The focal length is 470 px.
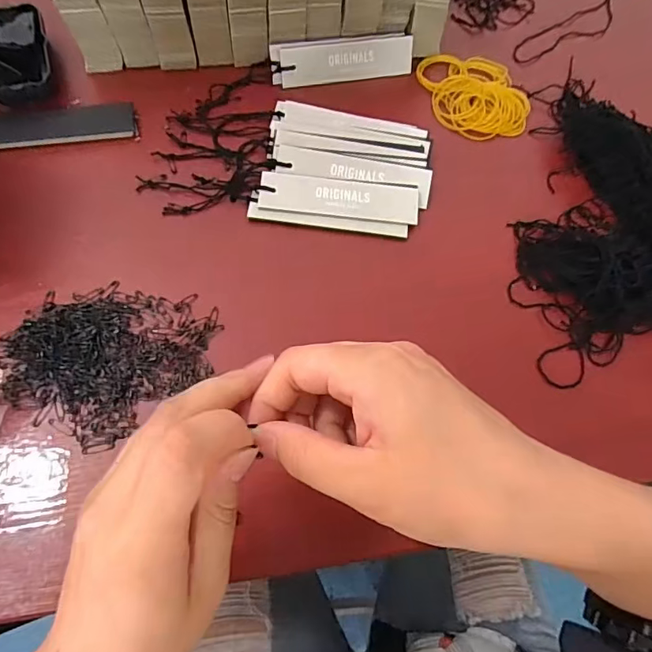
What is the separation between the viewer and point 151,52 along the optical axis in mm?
425

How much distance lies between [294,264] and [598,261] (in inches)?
8.84

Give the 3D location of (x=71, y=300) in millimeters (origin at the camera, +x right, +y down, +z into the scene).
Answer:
(-179, -18, 334)

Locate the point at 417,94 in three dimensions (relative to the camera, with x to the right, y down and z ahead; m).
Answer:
(0.086, -0.219, 0.447)

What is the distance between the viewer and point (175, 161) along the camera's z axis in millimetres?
393

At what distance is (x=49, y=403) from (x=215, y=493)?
0.180 meters

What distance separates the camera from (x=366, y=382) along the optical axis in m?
0.174

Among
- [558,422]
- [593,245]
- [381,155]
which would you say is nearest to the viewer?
[558,422]

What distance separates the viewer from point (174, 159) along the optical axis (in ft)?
1.293

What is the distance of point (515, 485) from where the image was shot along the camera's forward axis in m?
0.164

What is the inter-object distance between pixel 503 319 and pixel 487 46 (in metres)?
0.325

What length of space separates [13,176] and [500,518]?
1.373ft

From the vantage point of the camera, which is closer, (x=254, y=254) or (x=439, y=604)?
(x=254, y=254)

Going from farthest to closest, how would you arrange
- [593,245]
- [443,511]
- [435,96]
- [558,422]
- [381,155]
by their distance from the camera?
1. [435,96]
2. [381,155]
3. [593,245]
4. [558,422]
5. [443,511]

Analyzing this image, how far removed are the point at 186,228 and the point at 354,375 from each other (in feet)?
0.797

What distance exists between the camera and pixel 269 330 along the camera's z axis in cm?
33.5

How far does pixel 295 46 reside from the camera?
0.424 m

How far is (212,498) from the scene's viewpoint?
0.182 meters

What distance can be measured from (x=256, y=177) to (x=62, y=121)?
181 millimetres

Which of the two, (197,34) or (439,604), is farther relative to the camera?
(439,604)

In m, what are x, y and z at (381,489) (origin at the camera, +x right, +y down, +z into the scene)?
(0.020, 0.057, 0.167)

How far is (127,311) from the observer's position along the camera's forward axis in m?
0.331

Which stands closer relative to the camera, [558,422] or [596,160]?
[558,422]
